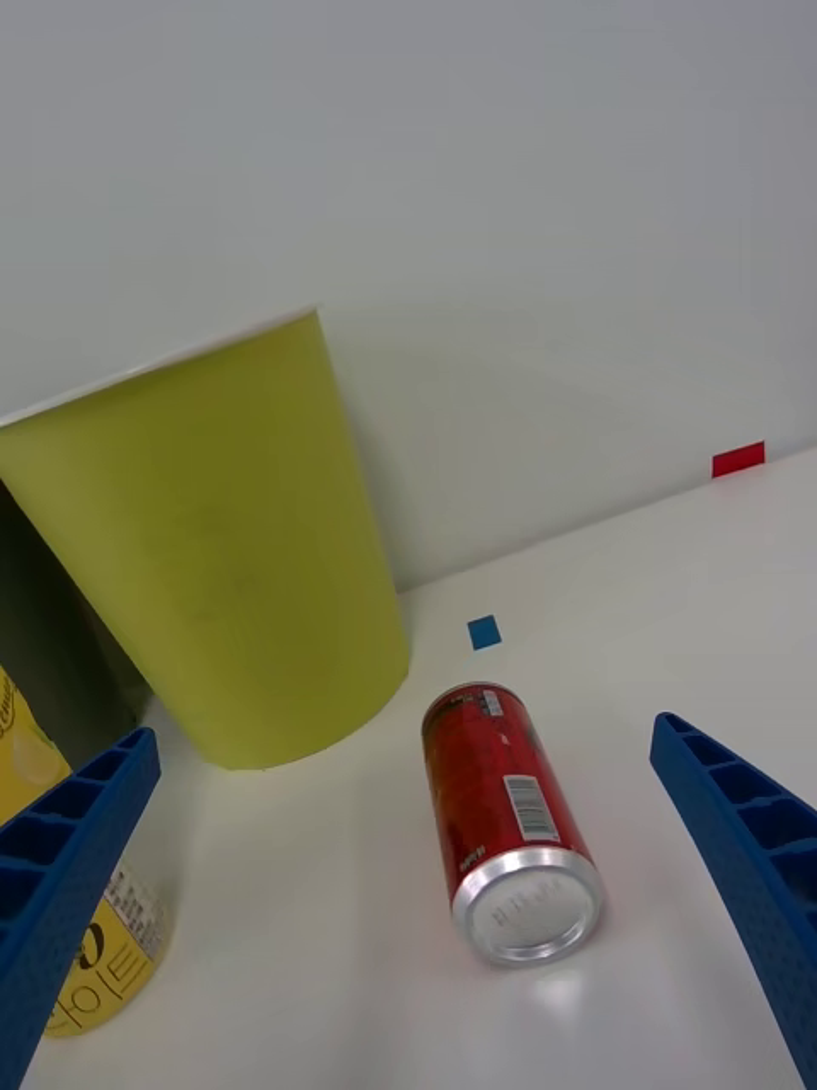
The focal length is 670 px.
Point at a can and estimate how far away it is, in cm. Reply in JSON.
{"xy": [506, 821], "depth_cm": 22.8}
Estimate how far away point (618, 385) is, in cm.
50.6
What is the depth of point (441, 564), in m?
0.54
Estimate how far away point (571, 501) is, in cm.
53.7
